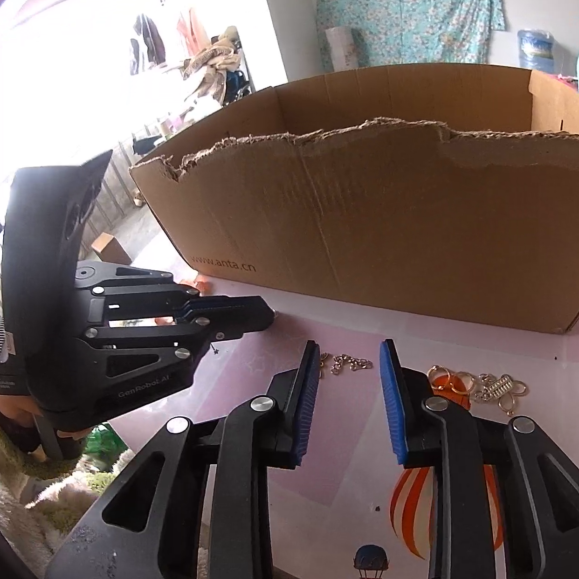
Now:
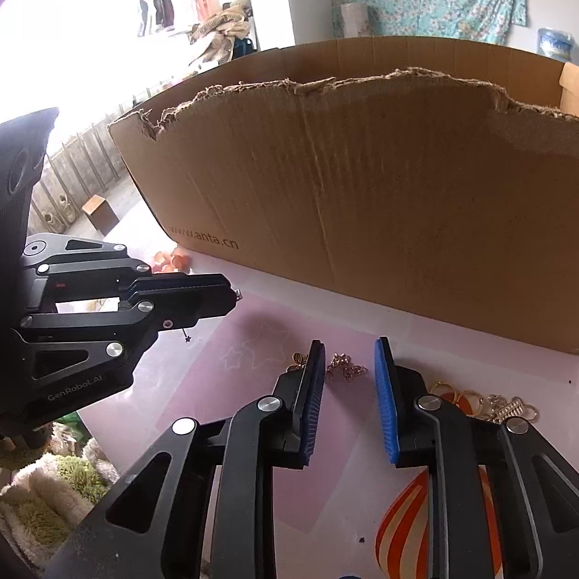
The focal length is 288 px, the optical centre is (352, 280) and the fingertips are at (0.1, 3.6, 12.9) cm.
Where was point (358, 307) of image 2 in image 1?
[360, 311]
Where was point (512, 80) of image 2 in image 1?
[486, 93]
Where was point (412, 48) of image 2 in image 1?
[392, 76]
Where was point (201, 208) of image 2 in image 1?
[221, 239]
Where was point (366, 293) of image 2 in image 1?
[366, 299]
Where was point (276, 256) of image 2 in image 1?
[289, 275]
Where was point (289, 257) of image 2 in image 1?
[300, 275]
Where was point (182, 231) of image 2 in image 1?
[204, 260]
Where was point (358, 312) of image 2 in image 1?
[360, 315]
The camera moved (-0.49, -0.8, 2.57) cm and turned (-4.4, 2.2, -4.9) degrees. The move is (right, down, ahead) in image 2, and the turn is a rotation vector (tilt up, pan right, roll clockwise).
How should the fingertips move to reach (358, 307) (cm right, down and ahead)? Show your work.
Match in image 1: (360, 311)
Lens distortion: small
Corrected for the turn = (360, 311) rotated by (4.4, -2.2, 4.9) degrees = (347, 289)
Shift in y = 289 - 307 = -18 px
Pixels from centre = 289 - 280 = 9 px
Depth = (focal length × move down - pixels from centre × move ahead) / shift = (288 × (-0.8) - 9 × 2.57) / (-18) = (-230.4 - 23.13) / (-18) = -253.53 / (-18) = 14.1 cm
Right of the camera = (x - centre x) × depth / focal length = (358 - 352) × 14.1 / 288 = 0.3 cm
Down from the camera = (y - centre y) × depth / focal length = (307 - 280) × 14.1 / 288 = 1.3 cm
From the fingertips = (right, down, depth) - fingertips = (0.3, 1.3, 14.1) - (0.1, 3.6, 12.9) = (0.2, -2.3, 1.2) cm
Between the fingers? no
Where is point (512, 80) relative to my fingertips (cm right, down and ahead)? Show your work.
Match in image 1: (486, 93)
Lens distortion: too large to triangulate
Depth ≈ 16.9 cm
Right of the camera ≈ 13.4 cm
Down from the camera ≈ -16.7 cm
From the fingertips = (right, down, depth) - fingertips = (13.4, -16.7, 16.9) - (0.1, 3.6, 12.9) = (13.3, -20.3, 4.0) cm
Between the fingers? no
